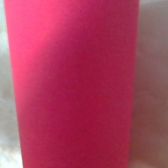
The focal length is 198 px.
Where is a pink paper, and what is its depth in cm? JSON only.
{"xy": [75, 117], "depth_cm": 6.1}
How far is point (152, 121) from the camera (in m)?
0.101
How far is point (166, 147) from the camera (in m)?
0.098
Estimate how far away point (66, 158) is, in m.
0.065
